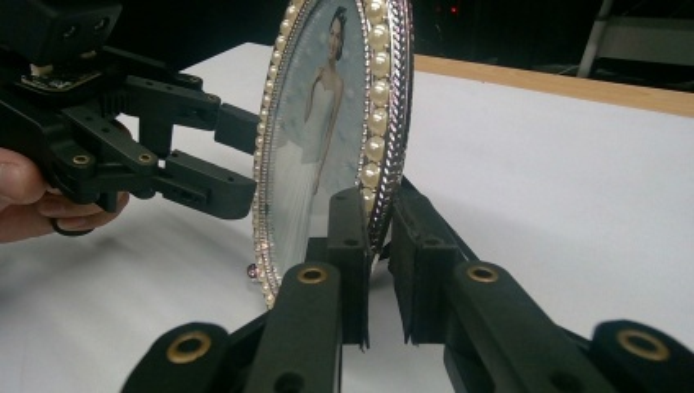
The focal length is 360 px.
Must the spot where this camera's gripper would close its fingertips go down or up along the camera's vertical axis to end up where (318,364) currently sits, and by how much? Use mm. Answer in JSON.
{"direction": "down", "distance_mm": 17}

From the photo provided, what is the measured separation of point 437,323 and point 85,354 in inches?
8.07

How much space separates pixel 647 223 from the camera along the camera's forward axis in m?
0.225

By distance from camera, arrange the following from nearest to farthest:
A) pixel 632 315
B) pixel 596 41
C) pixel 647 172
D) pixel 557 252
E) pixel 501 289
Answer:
pixel 501 289, pixel 632 315, pixel 557 252, pixel 647 172, pixel 596 41

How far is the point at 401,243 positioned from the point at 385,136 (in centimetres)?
3.5

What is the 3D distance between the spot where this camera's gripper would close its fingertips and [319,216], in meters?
0.052

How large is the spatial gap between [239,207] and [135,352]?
101mm

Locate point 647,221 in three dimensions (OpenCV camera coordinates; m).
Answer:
(0.193, 0.016, 0.226)

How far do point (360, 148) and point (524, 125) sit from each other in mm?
261

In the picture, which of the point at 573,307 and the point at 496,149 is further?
the point at 496,149

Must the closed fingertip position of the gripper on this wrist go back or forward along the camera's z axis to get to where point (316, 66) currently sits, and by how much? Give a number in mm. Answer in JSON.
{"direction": "forward", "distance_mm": 41}

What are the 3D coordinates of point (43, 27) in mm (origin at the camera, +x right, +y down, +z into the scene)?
(-130, -73, 152)

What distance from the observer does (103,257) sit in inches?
9.71

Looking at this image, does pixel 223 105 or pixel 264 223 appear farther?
pixel 223 105

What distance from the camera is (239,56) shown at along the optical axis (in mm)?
542

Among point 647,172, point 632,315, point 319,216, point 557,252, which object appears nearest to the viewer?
point 319,216

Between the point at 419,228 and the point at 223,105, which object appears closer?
the point at 419,228

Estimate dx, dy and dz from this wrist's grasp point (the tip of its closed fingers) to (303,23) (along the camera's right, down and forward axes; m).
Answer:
(-0.027, -0.081, 0.041)

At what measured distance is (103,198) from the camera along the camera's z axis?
0.180 m

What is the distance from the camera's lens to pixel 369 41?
10.6 centimetres

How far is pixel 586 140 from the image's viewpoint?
0.297m

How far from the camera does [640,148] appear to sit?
0.282 m

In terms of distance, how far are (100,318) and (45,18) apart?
0.159m

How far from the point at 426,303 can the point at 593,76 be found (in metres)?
1.717

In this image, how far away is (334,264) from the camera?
7.7 centimetres

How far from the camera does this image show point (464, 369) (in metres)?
0.069

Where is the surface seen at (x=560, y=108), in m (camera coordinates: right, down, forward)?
(0.203, -0.083, 0.336)
